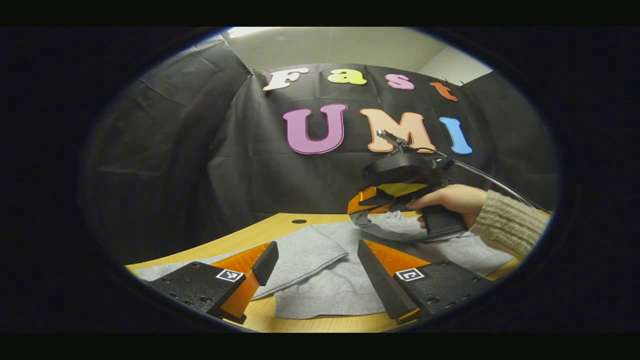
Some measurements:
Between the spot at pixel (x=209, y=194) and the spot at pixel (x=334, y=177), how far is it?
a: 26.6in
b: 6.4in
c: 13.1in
a

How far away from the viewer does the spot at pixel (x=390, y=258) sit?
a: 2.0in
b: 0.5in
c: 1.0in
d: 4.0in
d

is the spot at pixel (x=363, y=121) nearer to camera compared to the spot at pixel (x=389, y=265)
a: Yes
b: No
b

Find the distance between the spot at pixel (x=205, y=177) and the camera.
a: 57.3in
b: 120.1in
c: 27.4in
c

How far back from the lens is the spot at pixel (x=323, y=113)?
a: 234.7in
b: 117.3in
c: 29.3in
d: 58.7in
c

